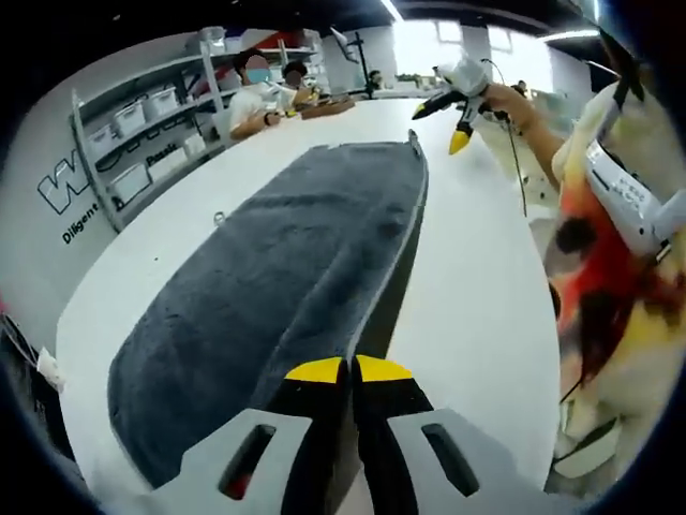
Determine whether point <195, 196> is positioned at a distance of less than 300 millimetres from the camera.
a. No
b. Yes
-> a
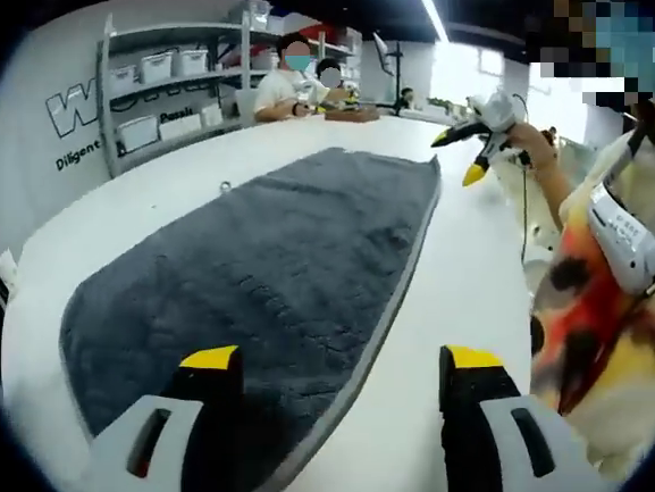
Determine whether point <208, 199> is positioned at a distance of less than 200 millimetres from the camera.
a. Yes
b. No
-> b
